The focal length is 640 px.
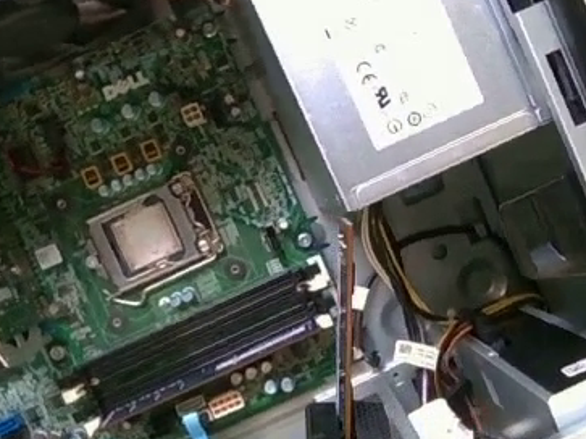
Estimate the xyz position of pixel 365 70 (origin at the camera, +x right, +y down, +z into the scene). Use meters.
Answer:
(0.026, -0.053, 0.227)

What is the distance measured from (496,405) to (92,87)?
0.279 meters

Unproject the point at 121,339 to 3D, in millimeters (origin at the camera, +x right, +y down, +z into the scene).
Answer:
(-99, 70, 369)

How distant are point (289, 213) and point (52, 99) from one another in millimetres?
151

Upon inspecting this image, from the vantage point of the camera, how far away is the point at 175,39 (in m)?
0.365

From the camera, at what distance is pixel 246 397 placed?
0.371 metres

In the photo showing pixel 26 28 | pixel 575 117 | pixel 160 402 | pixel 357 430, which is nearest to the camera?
pixel 357 430

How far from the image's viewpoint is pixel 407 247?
0.382 m

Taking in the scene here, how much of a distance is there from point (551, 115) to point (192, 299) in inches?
8.80

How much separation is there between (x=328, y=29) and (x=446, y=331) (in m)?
0.189

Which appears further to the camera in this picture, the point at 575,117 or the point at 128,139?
the point at 128,139

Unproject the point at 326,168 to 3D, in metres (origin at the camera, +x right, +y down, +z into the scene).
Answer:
(0.012, -0.018, 0.229)

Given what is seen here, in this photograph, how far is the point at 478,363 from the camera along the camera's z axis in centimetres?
32.1

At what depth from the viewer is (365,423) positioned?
0.494 ft

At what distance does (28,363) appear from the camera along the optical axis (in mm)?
368

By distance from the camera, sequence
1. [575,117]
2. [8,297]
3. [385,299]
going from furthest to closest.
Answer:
[385,299] → [8,297] → [575,117]

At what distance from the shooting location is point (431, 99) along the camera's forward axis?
0.748 ft

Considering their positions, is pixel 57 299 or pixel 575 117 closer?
pixel 575 117

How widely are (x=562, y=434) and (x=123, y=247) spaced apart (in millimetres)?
245

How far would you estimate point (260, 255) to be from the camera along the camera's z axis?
37.1 centimetres

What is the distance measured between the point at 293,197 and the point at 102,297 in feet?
0.408

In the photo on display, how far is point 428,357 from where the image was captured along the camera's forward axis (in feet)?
1.145

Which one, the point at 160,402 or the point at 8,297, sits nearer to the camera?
the point at 8,297
